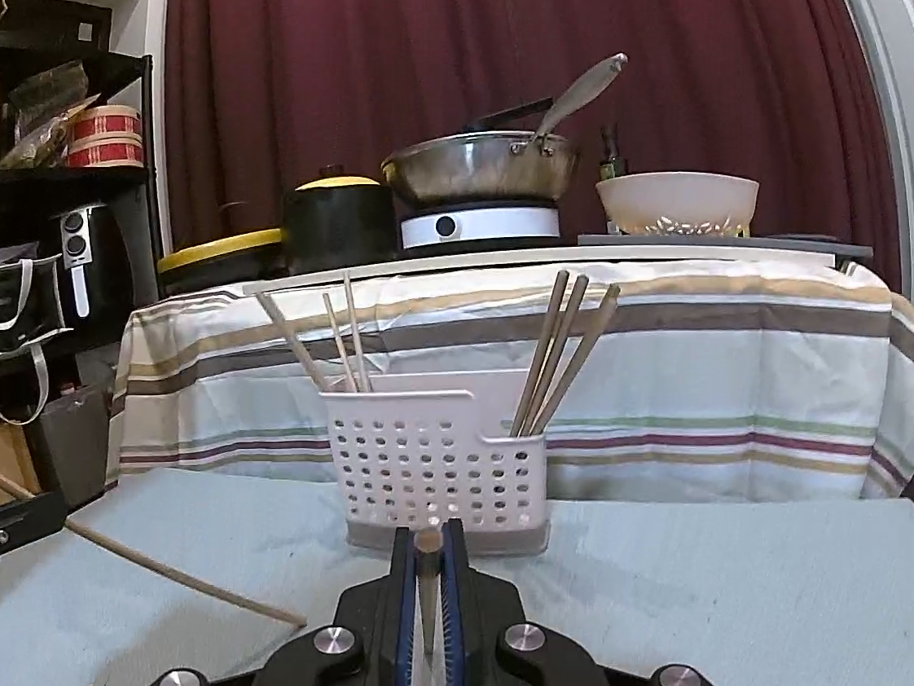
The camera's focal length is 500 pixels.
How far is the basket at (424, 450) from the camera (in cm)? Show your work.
Actual span ≈ 18.0 cm
Opposite edges: (336, 468), (545, 460)
Apparent span = √((545 - 336)² + (468 - 460)²) = 209 px
Depth = focal length × actual span / apparent span = 500 × 18.0 / 209 = 43.1 cm
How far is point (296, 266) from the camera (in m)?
0.846
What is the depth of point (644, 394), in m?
0.509
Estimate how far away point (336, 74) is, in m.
1.020
